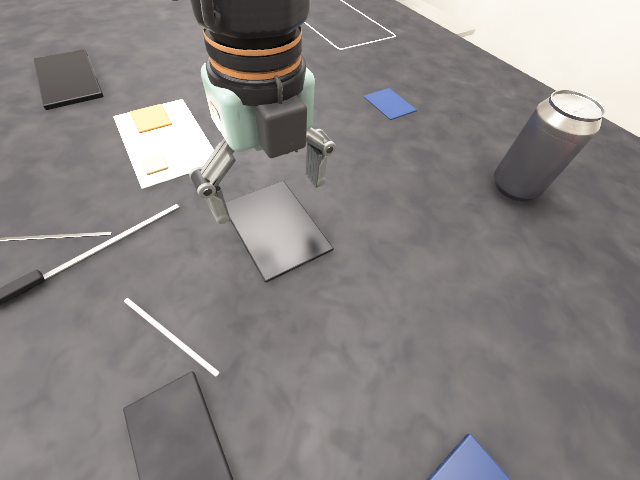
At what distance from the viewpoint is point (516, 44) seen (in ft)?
4.722

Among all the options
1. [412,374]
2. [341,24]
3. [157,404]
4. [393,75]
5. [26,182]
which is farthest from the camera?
[341,24]

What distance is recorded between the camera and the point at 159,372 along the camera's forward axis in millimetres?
292

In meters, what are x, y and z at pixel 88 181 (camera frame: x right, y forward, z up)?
(-0.308, 0.424, 0.078)

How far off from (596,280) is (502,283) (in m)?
0.115

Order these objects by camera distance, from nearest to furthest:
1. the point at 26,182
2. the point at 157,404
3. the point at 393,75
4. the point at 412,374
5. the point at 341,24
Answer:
1. the point at 157,404
2. the point at 412,374
3. the point at 26,182
4. the point at 393,75
5. the point at 341,24

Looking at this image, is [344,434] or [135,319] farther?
[135,319]

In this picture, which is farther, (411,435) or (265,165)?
(265,165)

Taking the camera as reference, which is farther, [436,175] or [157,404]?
[436,175]

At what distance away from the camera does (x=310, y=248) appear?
0.373 meters

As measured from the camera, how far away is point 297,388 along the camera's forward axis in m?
0.290

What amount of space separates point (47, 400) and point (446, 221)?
453 mm

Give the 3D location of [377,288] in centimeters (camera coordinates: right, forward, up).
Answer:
(6.4, 35.3, -5.4)

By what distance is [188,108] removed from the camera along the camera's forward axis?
0.529 meters

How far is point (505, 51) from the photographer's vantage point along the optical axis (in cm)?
149.1

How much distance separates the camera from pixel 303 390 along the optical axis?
0.948 feet

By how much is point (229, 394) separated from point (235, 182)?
26.7 cm

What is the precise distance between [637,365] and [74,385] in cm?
53.5

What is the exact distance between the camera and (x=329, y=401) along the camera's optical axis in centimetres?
28.5

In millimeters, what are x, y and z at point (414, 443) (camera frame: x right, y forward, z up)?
(80, 269, -172)

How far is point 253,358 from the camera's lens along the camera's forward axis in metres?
0.303

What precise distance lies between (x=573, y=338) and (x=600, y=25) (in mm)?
1451

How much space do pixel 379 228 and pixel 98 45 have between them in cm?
68.1
